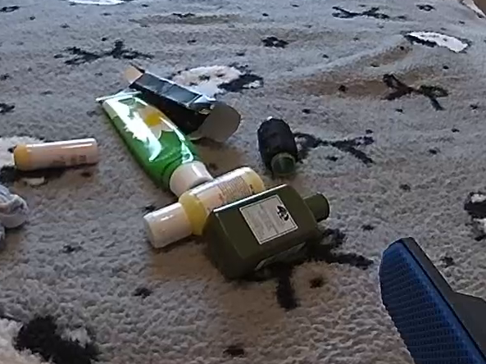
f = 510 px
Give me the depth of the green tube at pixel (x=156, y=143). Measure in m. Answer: Its depth is about 0.397 m.
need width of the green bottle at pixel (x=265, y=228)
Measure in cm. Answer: My estimate is 4.4 cm.
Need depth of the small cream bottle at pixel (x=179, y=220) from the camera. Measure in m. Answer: I'd say 0.317 m.
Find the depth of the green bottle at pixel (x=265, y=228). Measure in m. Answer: It's 0.294 m away.
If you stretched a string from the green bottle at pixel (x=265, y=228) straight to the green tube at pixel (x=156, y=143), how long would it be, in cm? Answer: Roughly 13.2 cm.
